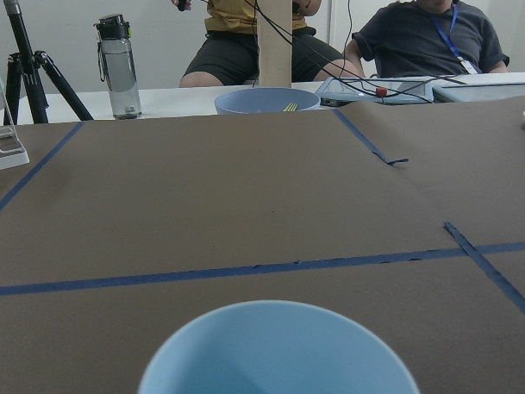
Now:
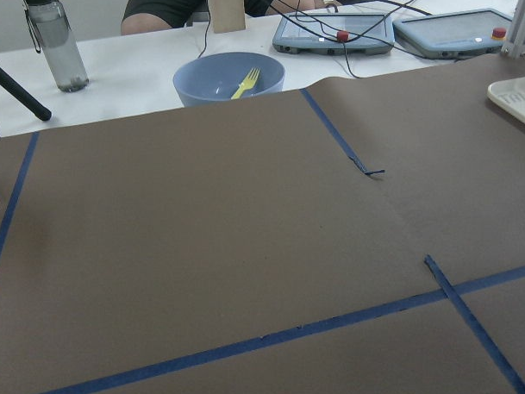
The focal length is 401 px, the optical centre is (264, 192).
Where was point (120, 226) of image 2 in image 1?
[136, 181]
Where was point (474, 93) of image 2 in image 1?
[510, 120]
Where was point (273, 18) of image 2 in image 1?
[318, 83]
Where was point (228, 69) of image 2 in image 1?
[267, 101]
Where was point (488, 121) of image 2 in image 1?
[523, 137]
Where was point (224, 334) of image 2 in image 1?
[215, 261]
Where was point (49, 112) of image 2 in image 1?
hidden
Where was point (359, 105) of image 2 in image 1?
[388, 121]
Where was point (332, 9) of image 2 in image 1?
[374, 77]
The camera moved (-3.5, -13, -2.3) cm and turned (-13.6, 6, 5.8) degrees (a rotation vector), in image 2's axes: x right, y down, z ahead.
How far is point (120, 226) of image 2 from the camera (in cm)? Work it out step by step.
Match in image 1: (136, 181)
Lens distortion: small
With the camera's turn undone = (136, 181) rotated by (13.6, -6, -5.8) degrees = (77, 97)
Parallax in y = 97 − 226 = -129 px
Pixels from centre = 97 − 192 = -95 px
Depth = (focal length × move down − pixels from centre × move ahead) / parallax = (401 × (-13) − (-95) × (-2.3)) / (-129) = (-5213 − 218.5) / (-129) = -5431.5 / (-129) = 42.1 cm
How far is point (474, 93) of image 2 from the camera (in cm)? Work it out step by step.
Match in image 1: (510, 120)
Lens distortion: small
With the camera's turn undone = (510, 120) rotated by (13.6, -6, -5.8) degrees = (459, -1)
Parallax in y = -1 − 93 = -94 px
Pixels from centre = -1 − 192 = -193 px
Depth = (focal length × move down − pixels from centre × move ahead) / parallax = (401 × (-13) − (-193) × (-2.3)) / (-94) = (-5213 − 443.9) / (-94) = -5656.9 / (-94) = 60.2 cm
